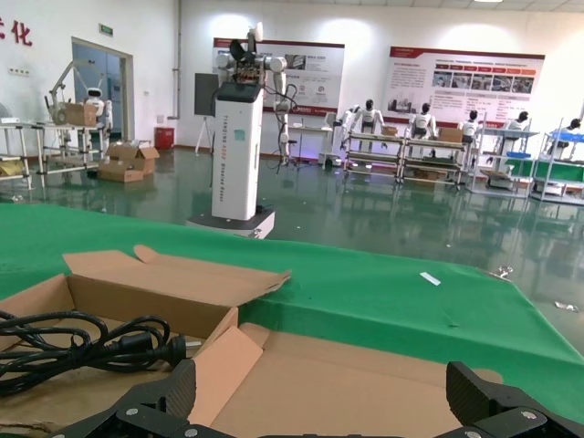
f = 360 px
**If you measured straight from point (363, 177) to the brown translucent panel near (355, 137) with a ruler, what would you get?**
not in frame

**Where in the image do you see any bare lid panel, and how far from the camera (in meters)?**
(365, 379), 0.4 meters

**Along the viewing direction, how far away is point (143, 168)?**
4.9 meters

